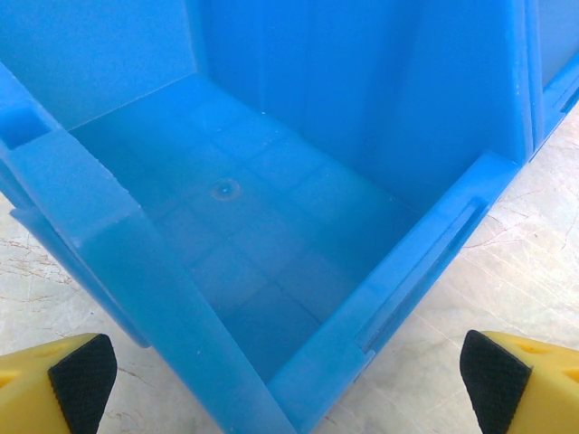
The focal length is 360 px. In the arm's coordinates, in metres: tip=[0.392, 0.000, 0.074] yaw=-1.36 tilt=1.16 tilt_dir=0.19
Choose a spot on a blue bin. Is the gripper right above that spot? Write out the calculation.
Blue bin: at (256, 175)
Where the gripper would land: (286, 354)
Offset right in the image ≈ -0.014 m
Offset up in the image ≈ 0.121 m
Image right, in the arm's axes = (cos(yaw), sin(yaw)) = (cos(-1.36), sin(-1.36)) = (0.209, -0.978)
Image up, in the arm's axes = (-sin(yaw), cos(yaw)) = (0.978, 0.209)
Move = offset right × image right + offset up × image up = -0.014 × (0.209, -0.978) + 0.121 × (0.978, 0.209) = (0.115, 0.039) m
Target = tip + move = (0.392, 0.000) + (0.115, 0.039) = (0.507, 0.039) m
Distance to move = √(0.115² + 0.039²) = 0.121 m
Lined up (within 0.02 m)? 0.121 ≥ 0.02, so no
